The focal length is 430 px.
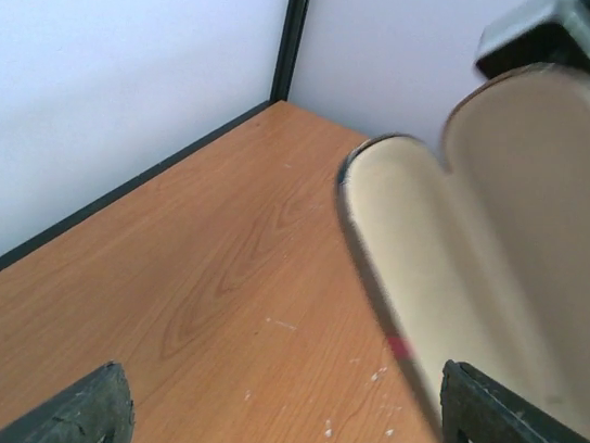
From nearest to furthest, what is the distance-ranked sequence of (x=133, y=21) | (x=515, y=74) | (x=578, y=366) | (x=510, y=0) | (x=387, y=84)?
(x=515, y=74) → (x=578, y=366) → (x=133, y=21) → (x=510, y=0) → (x=387, y=84)

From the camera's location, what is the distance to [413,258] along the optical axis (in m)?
0.15

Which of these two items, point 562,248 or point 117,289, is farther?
point 117,289

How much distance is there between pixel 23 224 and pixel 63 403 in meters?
0.48

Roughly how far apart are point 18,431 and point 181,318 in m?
0.38

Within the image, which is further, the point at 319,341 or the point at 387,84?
the point at 387,84

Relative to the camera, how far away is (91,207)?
544 mm

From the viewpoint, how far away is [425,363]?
0.14 m

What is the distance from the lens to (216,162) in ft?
2.17

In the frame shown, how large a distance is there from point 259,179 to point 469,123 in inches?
19.71

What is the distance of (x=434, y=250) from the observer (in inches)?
6.43

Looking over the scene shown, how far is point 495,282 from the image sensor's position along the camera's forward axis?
0.576 ft

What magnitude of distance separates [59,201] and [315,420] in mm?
390

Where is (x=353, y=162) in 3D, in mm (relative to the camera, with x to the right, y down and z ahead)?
(19, -20, 144)

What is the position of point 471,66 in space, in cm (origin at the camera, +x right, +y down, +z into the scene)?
(30.2, -26.5, 74.3)

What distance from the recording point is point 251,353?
16.53 inches

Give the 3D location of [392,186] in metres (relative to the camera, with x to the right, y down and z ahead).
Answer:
(0.035, -0.013, 0.154)

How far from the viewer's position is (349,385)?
417 mm

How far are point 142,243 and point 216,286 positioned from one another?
0.11 m

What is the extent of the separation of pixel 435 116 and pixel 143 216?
562 millimetres

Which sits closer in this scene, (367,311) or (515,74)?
(515,74)

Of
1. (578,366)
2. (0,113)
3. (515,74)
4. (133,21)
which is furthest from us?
(133,21)

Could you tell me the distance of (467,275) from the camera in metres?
0.17
